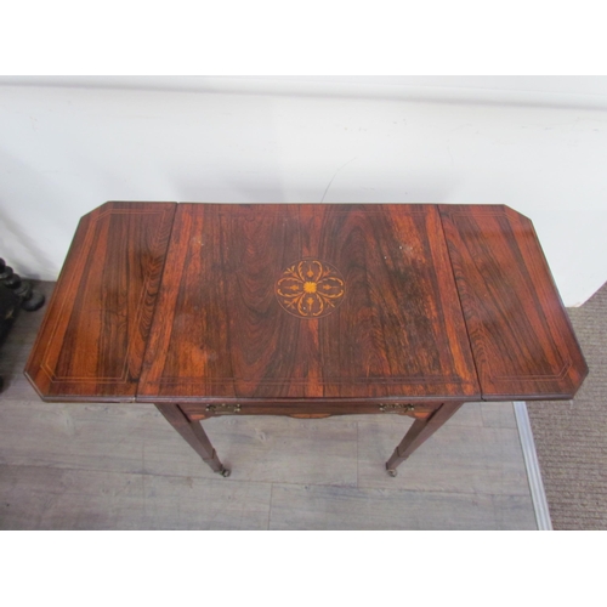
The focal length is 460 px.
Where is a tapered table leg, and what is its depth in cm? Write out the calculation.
Pixel: (420, 435)
Opposite edges: (386, 467), (463, 403)
Size in the image = √((463 − 386)² + (467 − 403)²) = 100 px
Actual size ≈ 20.1 cm
Distance from the camera = focal length × actual size / size in the image = 460 × 20.1 / 100 = 92.5 cm
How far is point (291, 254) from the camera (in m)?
0.86
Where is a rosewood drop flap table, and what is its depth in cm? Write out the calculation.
Pixel: (307, 315)
Opposite edges: (50, 315), (565, 315)
Size in the image = 565 − 50 = 515 px
Actual size ≈ 89.9 cm
Distance from the camera = focal length × actual size / size in the image = 460 × 89.9 / 515 = 80.3 cm
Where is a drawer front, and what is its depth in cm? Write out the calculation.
Pixel: (306, 408)
Opposite edges: (182, 408), (440, 403)
Size in the image = √((440 − 182)² + (408 − 403)²) = 258 px
Actual size ≈ 44.8 cm
Distance from the camera = focal length × actual size / size in the image = 460 × 44.8 / 258 = 79.9 cm
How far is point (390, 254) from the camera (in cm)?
86.4
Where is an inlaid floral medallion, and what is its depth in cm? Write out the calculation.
Pixel: (310, 288)
Opposite edges: (276, 291), (345, 285)
Size in the image = √((345 − 276)² + (291 − 285)²) = 69 px
Actual size ≈ 12.5 cm
Distance from the camera = focal length × actual size / size in the image = 460 × 12.5 / 69 = 83.3 cm
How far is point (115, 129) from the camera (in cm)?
97.4
